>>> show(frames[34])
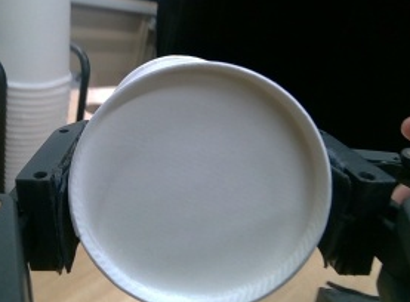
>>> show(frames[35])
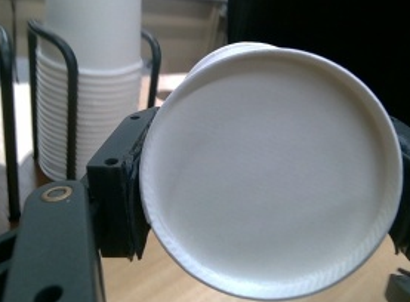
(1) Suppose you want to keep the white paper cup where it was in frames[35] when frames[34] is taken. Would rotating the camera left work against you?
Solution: No.
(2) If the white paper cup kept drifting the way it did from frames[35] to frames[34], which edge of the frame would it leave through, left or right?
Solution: Left.
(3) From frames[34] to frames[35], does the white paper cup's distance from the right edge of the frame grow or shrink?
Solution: Shrink.
